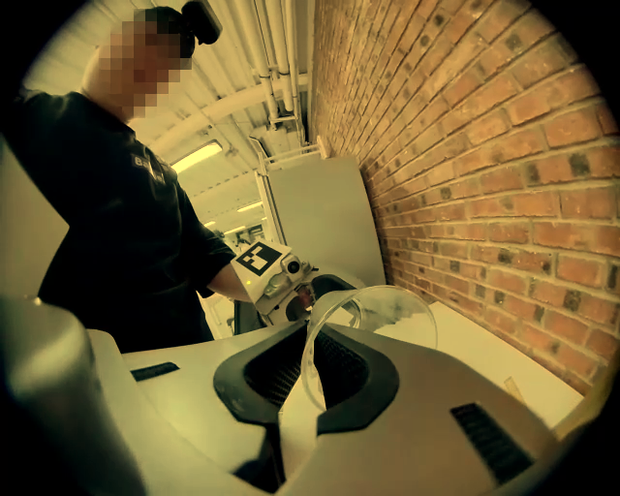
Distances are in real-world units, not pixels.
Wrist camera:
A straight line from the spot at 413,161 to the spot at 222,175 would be 3.550 meters long.
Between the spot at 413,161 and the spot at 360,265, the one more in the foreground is the spot at 413,161.
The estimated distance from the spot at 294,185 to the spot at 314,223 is 0.223 meters.
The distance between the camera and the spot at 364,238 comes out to 0.759 meters.
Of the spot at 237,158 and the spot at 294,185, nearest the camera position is the spot at 294,185.
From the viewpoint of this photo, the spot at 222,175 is 2.741 meters away.
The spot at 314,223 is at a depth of 0.734 meters.
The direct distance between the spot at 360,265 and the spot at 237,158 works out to 2.966 meters.
